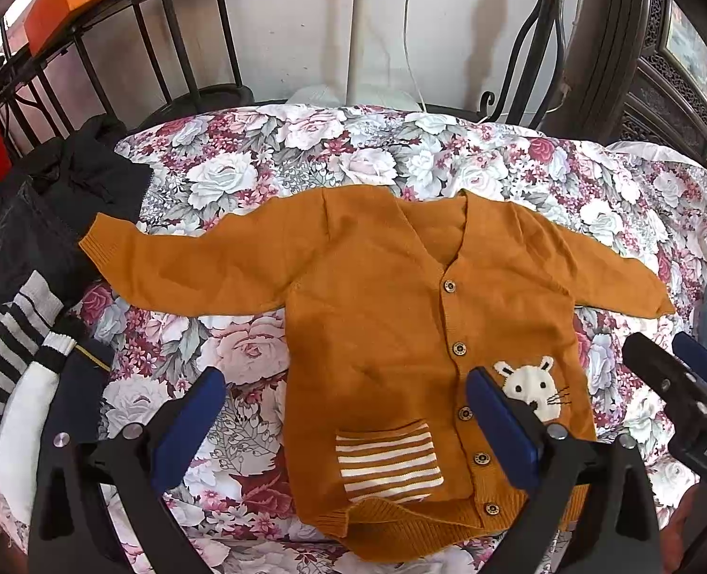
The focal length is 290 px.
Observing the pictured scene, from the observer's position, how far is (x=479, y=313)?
0.259m

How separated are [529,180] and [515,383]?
0.906 feet

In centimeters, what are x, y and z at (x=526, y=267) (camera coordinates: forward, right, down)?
(27.7, 18.8, -2.2)

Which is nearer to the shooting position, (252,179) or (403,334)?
(403,334)

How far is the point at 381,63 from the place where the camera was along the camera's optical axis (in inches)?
23.97

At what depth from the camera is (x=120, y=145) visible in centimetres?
32.3

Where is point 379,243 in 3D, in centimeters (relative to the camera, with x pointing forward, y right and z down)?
(28.2, 2.5, -4.2)

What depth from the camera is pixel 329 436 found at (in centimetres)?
21.7

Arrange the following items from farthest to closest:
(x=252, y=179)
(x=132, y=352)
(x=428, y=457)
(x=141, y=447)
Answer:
1. (x=252, y=179)
2. (x=132, y=352)
3. (x=428, y=457)
4. (x=141, y=447)

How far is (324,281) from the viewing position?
0.268 meters

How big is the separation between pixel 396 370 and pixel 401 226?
141mm

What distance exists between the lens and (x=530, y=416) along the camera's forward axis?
73 millimetres

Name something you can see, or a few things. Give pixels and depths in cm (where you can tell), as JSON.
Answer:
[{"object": "small orange knit cardigan", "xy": [377, 320], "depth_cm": 25.9}, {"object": "floral sheet", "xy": [263, 168], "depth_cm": 32.8}, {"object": "metal rack", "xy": [148, 50]}]

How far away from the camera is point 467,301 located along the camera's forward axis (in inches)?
10.35

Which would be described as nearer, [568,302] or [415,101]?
[568,302]

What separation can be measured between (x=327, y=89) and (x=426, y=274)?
647 millimetres

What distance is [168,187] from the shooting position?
30.9 centimetres

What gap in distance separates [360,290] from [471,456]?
17.6 centimetres
